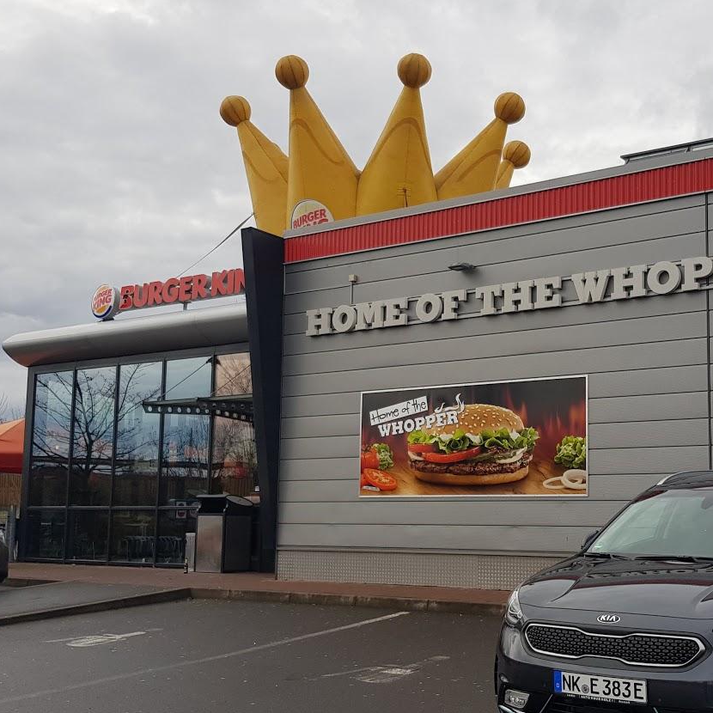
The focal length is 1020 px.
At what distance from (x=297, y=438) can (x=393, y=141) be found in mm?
6284

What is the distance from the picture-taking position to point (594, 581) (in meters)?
5.77

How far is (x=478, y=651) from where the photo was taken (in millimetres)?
9435

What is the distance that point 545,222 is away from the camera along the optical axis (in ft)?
46.9

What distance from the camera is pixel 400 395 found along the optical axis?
15219 mm

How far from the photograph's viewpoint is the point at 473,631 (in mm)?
10732

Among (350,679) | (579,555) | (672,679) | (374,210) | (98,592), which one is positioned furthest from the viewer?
(374,210)

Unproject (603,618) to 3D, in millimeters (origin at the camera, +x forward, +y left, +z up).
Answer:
(5308, -1277, -1353)

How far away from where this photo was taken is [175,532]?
62.1ft

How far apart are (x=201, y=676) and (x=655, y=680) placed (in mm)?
4555

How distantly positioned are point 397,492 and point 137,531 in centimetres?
668

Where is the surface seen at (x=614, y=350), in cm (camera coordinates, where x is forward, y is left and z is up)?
(1345, -336, 8)

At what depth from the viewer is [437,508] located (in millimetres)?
14606

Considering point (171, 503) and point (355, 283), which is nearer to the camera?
point (355, 283)

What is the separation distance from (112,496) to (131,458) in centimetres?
87

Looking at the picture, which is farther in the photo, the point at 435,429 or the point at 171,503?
the point at 171,503

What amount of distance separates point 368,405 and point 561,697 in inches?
405

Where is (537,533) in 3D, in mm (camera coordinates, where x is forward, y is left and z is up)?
(13637, -2402, -2359)

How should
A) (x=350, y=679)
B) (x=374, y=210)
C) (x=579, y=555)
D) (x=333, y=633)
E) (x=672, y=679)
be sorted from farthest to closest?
(x=374, y=210) → (x=333, y=633) → (x=350, y=679) → (x=579, y=555) → (x=672, y=679)

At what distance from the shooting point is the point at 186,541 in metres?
17.7

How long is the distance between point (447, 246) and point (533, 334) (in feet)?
6.46

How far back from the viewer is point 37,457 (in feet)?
70.3
